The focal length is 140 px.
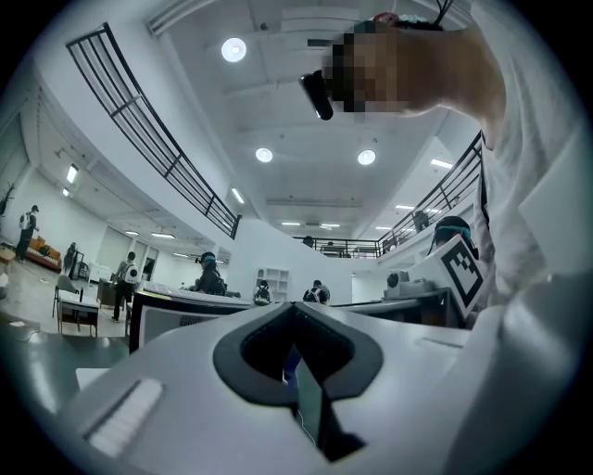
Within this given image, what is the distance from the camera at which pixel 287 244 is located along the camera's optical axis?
181.11 inches

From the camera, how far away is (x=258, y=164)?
5.025 meters

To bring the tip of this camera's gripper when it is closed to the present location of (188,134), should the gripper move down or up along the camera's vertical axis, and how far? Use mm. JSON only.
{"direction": "up", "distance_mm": 2419}

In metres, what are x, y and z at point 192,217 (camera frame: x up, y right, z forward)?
(0.386, -2.299, 2.823)

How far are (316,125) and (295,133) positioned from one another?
27.75 inches

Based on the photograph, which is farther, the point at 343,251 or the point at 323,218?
the point at 323,218

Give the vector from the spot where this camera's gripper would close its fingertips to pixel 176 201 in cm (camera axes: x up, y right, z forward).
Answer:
(71.3, -234.8, 222.1)

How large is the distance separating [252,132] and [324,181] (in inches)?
128.63

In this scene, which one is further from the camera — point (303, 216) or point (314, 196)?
point (303, 216)

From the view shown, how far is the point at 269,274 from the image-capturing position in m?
4.153

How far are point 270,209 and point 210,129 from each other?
4840 millimetres

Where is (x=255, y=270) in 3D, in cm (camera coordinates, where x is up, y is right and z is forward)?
(-112.6, -115.1, 421.5)

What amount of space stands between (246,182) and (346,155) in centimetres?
396.3

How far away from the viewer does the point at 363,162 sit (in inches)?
144.56

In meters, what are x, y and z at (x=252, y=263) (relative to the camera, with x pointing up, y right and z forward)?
(-0.942, -1.263, 4.313)

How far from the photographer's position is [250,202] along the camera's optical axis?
244.58 inches

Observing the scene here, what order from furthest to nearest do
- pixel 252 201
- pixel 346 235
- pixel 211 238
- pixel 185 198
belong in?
pixel 346 235, pixel 252 201, pixel 211 238, pixel 185 198

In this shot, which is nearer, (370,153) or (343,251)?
(370,153)

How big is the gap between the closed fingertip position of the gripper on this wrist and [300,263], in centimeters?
429.3

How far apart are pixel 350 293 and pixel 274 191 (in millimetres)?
5187

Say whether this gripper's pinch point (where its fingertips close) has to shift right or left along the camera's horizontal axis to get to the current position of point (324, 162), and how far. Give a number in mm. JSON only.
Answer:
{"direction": "right", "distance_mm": 1178}

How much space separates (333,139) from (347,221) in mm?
4762

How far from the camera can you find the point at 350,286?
3.966 metres

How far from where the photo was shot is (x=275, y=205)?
712.7 centimetres

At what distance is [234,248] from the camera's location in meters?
4.588

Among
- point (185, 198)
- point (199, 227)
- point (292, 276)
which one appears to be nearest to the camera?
point (185, 198)

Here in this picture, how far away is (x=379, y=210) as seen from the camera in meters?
6.090
